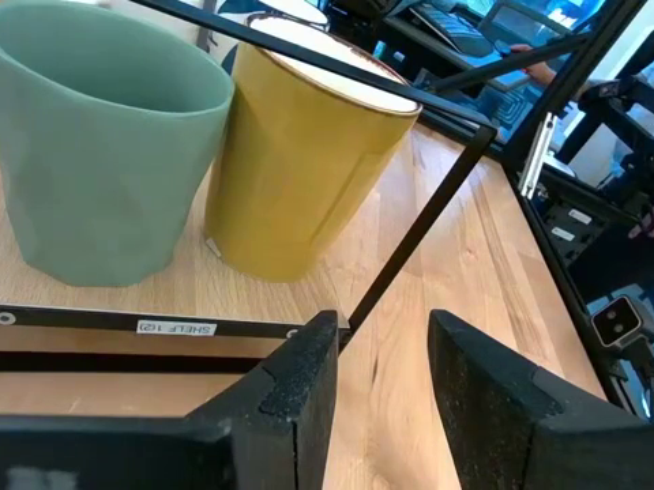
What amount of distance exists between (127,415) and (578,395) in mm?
211

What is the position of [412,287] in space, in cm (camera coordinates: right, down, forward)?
(7.6, 3.8, 38.9)

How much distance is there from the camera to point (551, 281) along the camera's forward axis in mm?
516

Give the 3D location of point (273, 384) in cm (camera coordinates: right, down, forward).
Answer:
(-0.8, 2.1, 6.7)

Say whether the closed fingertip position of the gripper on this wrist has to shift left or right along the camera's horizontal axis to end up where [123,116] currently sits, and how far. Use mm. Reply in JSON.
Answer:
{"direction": "left", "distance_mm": 84}

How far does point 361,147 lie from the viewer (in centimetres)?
20.3

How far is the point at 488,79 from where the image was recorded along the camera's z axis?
0.706 meters

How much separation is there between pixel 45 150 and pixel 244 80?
0.274 ft

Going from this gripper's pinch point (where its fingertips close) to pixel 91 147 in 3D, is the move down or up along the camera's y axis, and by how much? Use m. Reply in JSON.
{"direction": "up", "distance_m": 0.055}

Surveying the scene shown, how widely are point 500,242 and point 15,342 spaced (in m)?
0.490

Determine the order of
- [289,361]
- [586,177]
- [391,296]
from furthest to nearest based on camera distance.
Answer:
[586,177]
[391,296]
[289,361]

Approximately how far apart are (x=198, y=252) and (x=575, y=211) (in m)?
0.762

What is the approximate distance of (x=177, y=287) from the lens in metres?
0.239

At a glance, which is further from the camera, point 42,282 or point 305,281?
point 305,281

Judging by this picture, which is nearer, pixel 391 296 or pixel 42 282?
pixel 42 282

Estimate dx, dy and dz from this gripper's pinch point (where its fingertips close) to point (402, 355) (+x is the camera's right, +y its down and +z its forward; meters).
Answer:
(0.042, 0.061, 0.212)

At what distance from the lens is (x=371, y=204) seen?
0.472m

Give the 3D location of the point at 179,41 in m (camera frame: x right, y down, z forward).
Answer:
(-0.066, -0.091, 0.200)

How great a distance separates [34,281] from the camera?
207mm

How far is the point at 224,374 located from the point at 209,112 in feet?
0.490

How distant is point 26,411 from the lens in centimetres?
19.8

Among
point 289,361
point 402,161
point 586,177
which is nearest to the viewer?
point 289,361

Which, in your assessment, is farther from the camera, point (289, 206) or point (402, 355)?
point (402, 355)

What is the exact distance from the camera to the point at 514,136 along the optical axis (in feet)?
2.529

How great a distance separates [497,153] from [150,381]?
730 millimetres

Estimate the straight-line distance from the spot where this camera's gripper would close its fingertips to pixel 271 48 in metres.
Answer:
0.113

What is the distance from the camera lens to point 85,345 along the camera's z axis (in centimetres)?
22.6
